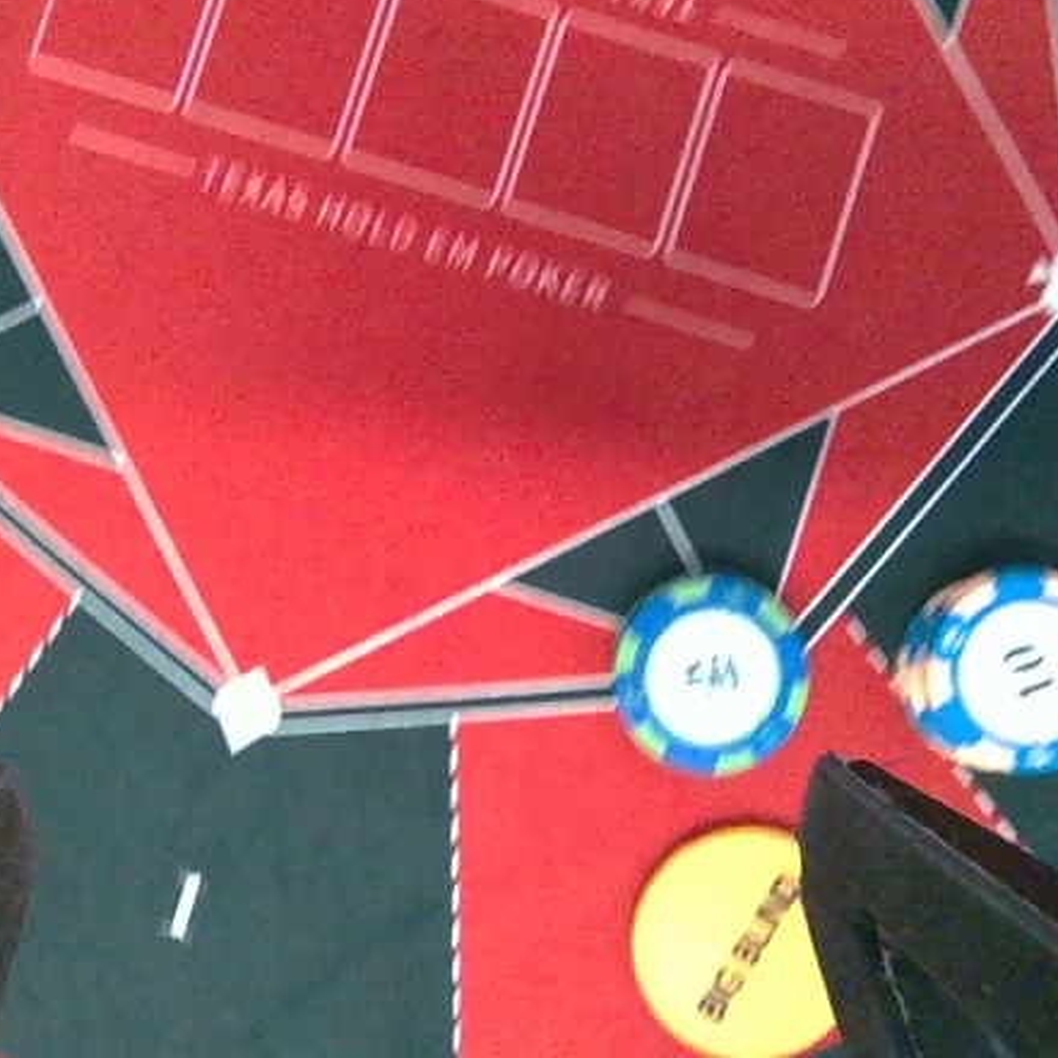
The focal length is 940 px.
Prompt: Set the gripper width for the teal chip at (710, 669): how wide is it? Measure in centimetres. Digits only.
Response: 4.0

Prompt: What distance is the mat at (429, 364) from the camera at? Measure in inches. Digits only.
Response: 8.1

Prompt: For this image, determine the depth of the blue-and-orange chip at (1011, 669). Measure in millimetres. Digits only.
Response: 188

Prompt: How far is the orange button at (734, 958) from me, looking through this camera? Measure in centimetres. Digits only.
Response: 19.8

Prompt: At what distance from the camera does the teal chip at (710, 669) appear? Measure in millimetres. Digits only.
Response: 194

